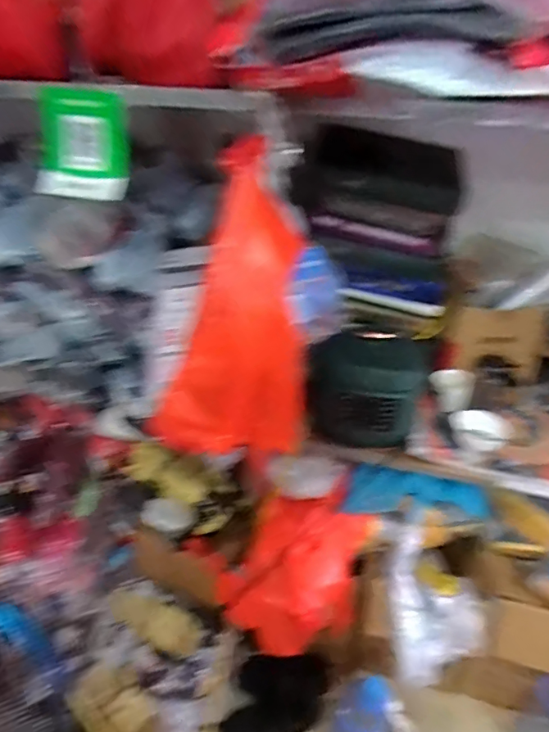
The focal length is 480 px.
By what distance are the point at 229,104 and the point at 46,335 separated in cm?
67.7

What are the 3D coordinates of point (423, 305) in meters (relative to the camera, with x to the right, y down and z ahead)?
(0.371, -0.150, 1.201)

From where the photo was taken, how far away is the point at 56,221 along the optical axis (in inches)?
43.92

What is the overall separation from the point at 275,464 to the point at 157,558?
44.6 centimetres

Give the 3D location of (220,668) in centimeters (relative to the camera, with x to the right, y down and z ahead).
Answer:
(-14.1, 78.5, 124.9)

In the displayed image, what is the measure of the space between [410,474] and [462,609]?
1.068 ft

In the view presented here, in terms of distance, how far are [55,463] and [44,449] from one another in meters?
0.06

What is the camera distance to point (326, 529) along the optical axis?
1.09m

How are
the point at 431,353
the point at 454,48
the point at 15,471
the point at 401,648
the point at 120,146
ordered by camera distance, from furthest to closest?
the point at 15,471 → the point at 431,353 → the point at 401,648 → the point at 120,146 → the point at 454,48

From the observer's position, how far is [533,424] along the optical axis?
117.4cm

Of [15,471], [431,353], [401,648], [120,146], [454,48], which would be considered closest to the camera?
[454,48]

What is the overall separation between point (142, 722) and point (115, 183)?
114.1 centimetres

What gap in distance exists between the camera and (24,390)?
3.886 feet

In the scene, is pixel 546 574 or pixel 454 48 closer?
pixel 454 48

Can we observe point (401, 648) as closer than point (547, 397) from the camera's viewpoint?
Yes

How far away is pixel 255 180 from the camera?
793mm

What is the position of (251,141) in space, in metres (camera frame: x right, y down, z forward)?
(-0.037, -0.355, 0.760)

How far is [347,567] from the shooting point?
1138 millimetres

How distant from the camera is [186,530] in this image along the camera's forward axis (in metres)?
1.22

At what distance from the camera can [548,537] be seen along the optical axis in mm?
1145

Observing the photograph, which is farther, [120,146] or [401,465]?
[401,465]

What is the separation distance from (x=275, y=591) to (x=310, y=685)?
44.9cm

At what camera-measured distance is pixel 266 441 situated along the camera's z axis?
83.5 centimetres
